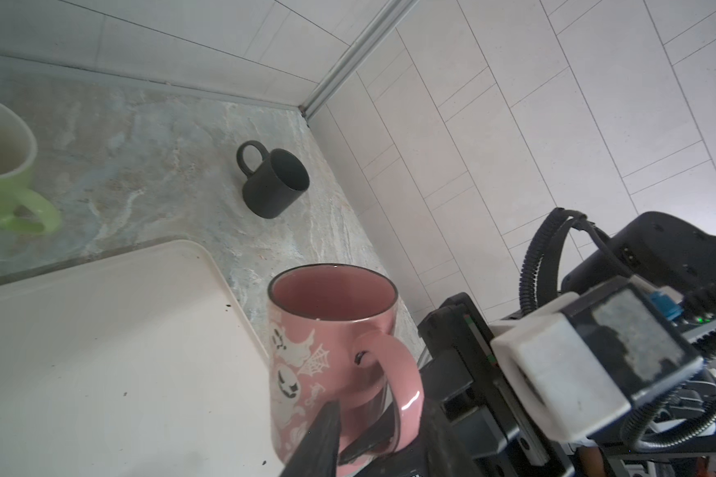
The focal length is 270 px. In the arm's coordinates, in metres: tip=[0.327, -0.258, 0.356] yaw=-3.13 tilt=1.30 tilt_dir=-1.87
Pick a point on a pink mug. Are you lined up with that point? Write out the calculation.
Pink mug: pixel (337, 354)
Where the gripper would land if lowered straight down: (119, 474)
Offset right in the picture ≈ 0.017 m
Offset up in the picture ≈ 0.037 m
Picture right, in the arm's axes = (cos(yaw), sin(yaw)) = (cos(-3.13), sin(-3.13)) = (-1.000, -0.012)
Picture up, in the arm's axes = (-sin(yaw), cos(yaw)) = (0.012, -1.000)
Move = offset right × picture right + offset up × picture up = 0.017 × (-1.000, -0.012) + 0.037 × (0.012, -1.000) = (-0.017, -0.037) m
New position = tip + move = (0.327, -0.258) + (-0.017, -0.037) = (0.310, -0.295) m
Length of the move = √((-0.017)² + (-0.037)²) = 0.041 m
Lined up (within 0.02 m)? 0.041 ≥ 0.02, so no
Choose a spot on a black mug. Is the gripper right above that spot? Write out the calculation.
Black mug: pixel (277, 183)
Where the gripper would land if lowered straight down: (119, 474)
Offset right in the picture ≈ 0.017 m
Offset up in the picture ≈ 0.363 m
Picture right, in the arm's axes = (cos(yaw), sin(yaw)) = (cos(-3.13), sin(-3.13)) = (-1.000, -0.012)
Picture up, in the arm's axes = (-sin(yaw), cos(yaw)) = (0.012, -1.000)
Move = offset right × picture right + offset up × picture up = 0.017 × (-1.000, -0.012) + 0.363 × (0.012, -1.000) = (-0.013, -0.363) m
New position = tip + move = (0.327, -0.258) + (-0.013, -0.363) = (0.314, -0.621) m
Length of the move = √((-0.013)² + (-0.363)²) = 0.363 m
Lined up (within 0.02 m)? 0.363 ≥ 0.02, so no
